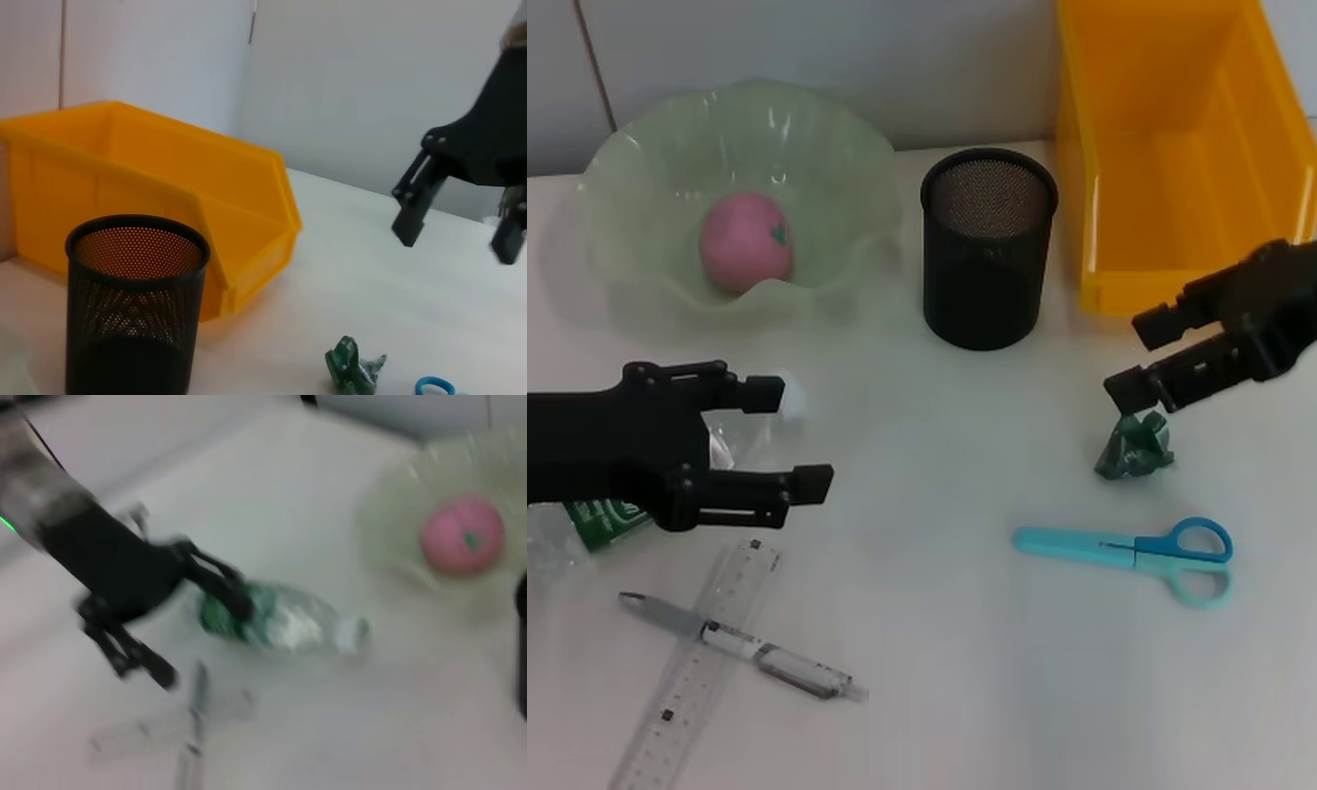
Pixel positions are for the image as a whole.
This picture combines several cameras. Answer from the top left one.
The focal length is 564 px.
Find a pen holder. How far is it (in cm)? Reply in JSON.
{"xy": [135, 315], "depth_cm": 31.3}
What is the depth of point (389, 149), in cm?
83.6
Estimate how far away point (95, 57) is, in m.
0.52
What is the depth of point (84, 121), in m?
0.51
